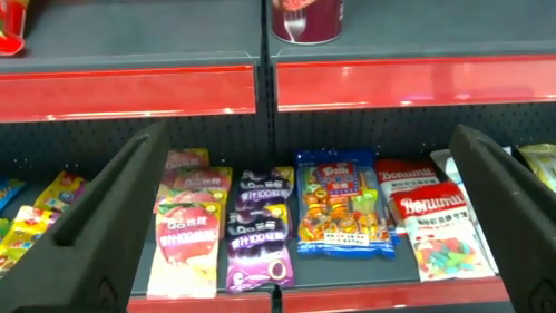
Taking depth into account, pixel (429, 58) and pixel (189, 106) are 20 cm apart.
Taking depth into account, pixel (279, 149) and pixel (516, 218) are 67 cm apart.
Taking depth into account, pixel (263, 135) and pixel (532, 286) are 66 cm apart.
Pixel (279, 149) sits 76 cm from the camera.
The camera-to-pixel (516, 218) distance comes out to 9 cm.
